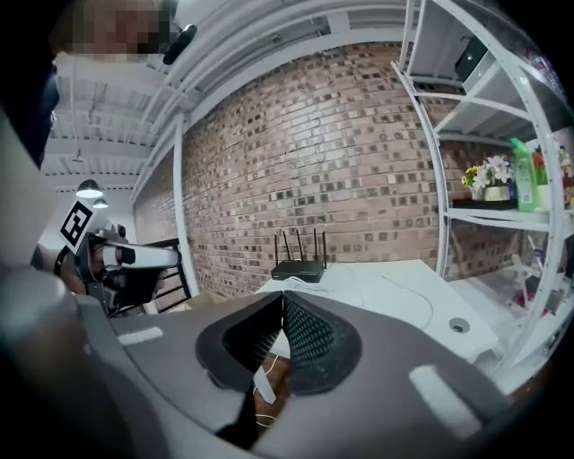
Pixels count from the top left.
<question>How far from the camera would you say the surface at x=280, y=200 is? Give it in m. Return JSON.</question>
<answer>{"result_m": 0.88}</answer>
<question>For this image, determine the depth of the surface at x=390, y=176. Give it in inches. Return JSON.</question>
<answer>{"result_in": 23}</answer>
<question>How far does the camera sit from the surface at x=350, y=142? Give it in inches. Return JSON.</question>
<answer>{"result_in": 26}</answer>
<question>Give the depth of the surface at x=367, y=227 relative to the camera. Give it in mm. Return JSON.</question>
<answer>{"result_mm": 672}</answer>
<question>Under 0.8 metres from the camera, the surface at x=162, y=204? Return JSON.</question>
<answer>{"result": false}</answer>
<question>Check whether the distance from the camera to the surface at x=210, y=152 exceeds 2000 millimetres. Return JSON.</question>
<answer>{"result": false}</answer>
